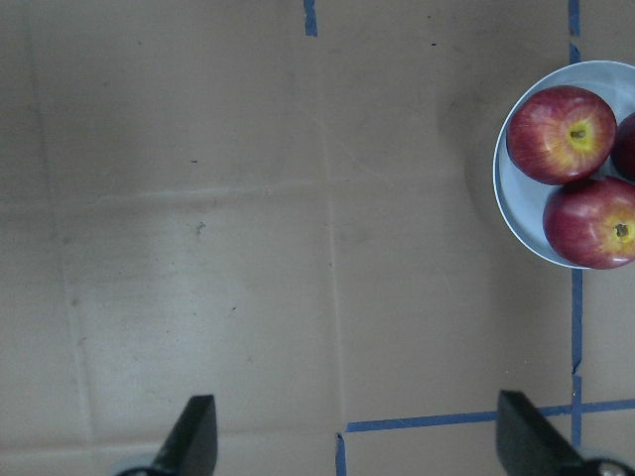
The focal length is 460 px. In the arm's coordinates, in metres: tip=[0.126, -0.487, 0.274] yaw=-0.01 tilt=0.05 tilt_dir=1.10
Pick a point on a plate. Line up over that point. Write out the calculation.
Plate: pixel (516, 203)
Spot straight below the gripper: (328, 284)
Gap right in the image: about 0.172 m
Gap up in the image: about 0.071 m
Image right, in the arm's axes = (cos(yaw), sin(yaw)) = (cos(-0.01), sin(-0.01)) = (1.000, -0.010)
Image up, in the arm's axes = (-sin(yaw), cos(yaw)) = (0.010, 1.000)
Move = gap right * image right + gap up * image up = 0.172 * (1.000, -0.010) + 0.071 * (0.010, 1.000) = (0.173, 0.069) m
New position = tip + move = (0.126, -0.487) + (0.173, 0.069) = (0.299, -0.418) m
Distance to move = sqrt(0.173^2 + 0.069^2) = 0.186 m
Already lined up (within 0.02 m)? 0.186 >= 0.02, so no
